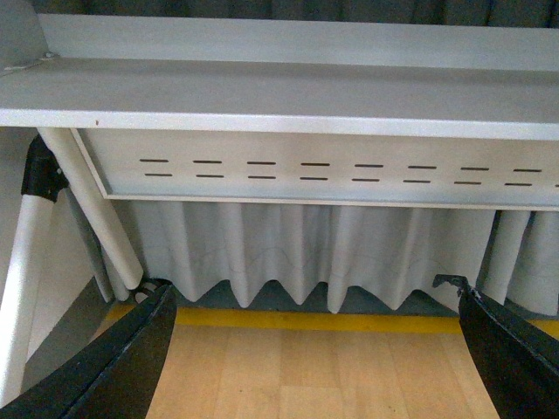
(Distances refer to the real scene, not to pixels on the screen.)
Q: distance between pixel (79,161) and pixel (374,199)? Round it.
Approximately 51 cm
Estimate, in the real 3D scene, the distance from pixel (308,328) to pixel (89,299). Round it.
Approximately 48 cm
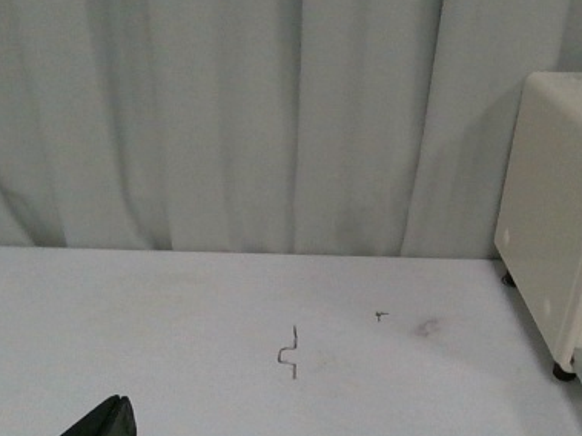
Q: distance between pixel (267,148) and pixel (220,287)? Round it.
Approximately 14 cm
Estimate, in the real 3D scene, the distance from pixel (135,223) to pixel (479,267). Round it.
Approximately 36 cm
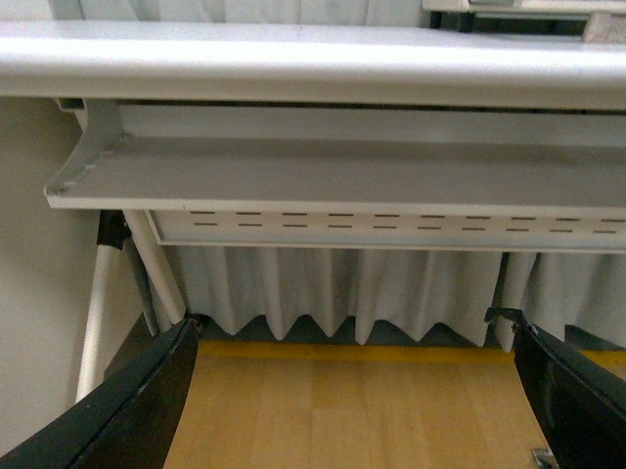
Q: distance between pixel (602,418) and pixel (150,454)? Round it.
Approximately 9 cm
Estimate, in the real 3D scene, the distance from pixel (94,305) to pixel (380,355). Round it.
Approximately 61 cm
